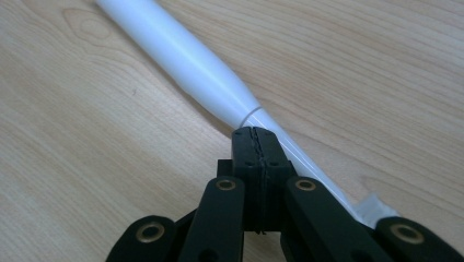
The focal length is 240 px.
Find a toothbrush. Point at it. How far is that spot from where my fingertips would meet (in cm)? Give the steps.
Where the fingertips would meet: pixel (250, 144), depth ≈ 11.2 cm
Toothbrush: pixel (201, 74), depth ≈ 10.3 cm
Ahead = object depth − fingertip depth = 10.3 − 11.2 = -0.9 cm
Right of the fingertips ≈ -2.2 cm
Down from the fingertips ≈ -3.1 cm
Total distance = √(ahead² + right² + down²) = √((-0.9)² + (-2.2)² + (-3.1)²) = 3.9 cm
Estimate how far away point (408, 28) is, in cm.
13.9
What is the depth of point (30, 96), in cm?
14.3
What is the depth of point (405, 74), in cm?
12.9
